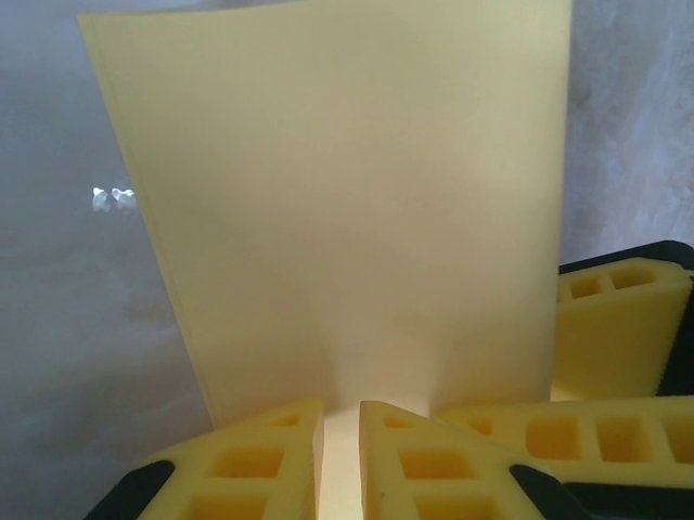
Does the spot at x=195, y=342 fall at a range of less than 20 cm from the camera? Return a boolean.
true
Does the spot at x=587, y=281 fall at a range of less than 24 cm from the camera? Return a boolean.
true
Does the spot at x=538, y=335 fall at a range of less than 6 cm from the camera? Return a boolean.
false
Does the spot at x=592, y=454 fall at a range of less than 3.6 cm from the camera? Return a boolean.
false
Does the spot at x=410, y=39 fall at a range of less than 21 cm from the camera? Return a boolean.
true
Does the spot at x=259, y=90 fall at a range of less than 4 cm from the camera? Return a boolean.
false
